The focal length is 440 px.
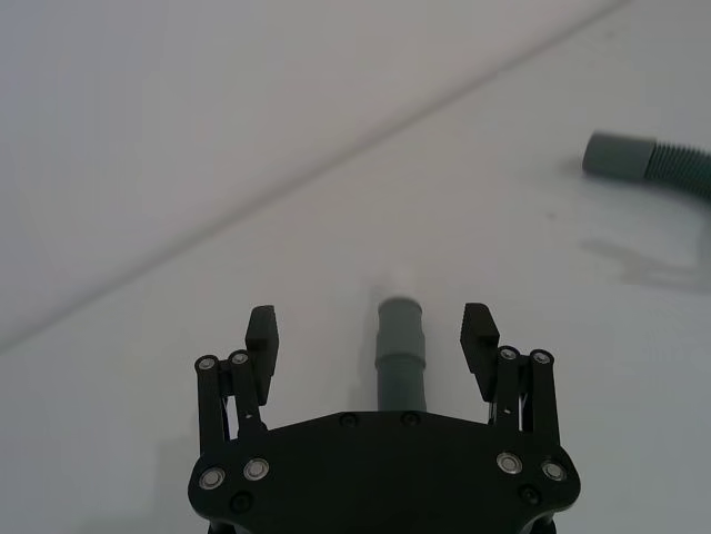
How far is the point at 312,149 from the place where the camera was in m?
0.343

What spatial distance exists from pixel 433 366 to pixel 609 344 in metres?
0.087

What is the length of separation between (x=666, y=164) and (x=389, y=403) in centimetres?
21.7

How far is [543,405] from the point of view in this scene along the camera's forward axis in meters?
0.110

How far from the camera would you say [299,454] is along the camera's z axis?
8.8 cm

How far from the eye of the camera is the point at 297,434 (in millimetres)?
92

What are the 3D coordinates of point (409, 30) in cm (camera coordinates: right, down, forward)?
(4.2, -18.4, 34.9)

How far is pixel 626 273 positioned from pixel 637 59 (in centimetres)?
27.5

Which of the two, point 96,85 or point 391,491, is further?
point 96,85

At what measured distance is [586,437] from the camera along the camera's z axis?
0.612 ft

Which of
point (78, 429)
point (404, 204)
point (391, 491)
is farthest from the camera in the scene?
point (404, 204)

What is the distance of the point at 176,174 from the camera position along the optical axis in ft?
0.917

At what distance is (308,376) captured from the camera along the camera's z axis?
219 mm

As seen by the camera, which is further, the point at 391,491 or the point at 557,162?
the point at 557,162

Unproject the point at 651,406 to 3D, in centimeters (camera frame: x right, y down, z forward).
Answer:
(13.1, 6.5, 19.2)

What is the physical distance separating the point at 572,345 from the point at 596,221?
0.094m

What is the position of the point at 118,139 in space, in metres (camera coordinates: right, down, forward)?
(-0.136, -0.068, 0.246)

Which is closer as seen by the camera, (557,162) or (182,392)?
(182,392)

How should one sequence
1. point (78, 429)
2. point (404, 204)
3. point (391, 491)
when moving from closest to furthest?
point (391, 491) < point (78, 429) < point (404, 204)

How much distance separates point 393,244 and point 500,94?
7.95 inches

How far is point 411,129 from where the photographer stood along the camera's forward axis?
35.9 cm

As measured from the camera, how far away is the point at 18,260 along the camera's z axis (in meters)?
0.240

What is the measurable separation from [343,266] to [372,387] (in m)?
0.082
